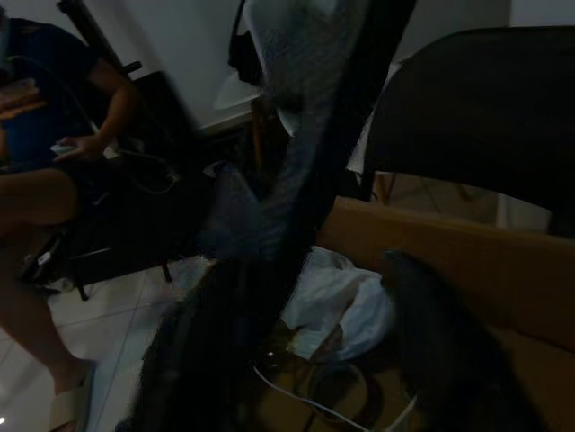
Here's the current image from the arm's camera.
If you measured from the camera, would the point at <28, 193> or the point at <269, 405> be closer?
the point at <269, 405>

What's the 3D distance the point at <270, 403> to the point at <519, 95>? A rough figure will do. Don't use digits.
forty-five centimetres

is the point at <519, 95> nearer to camera compared to the point at <101, 342>
yes

Please report the distance between the lens and the point at <270, 403>. A rough figure will do. Don't use digits.
forty-seven centimetres

Is the point at <455, 238> set back farther from the camera than the point at <116, 346>?
no

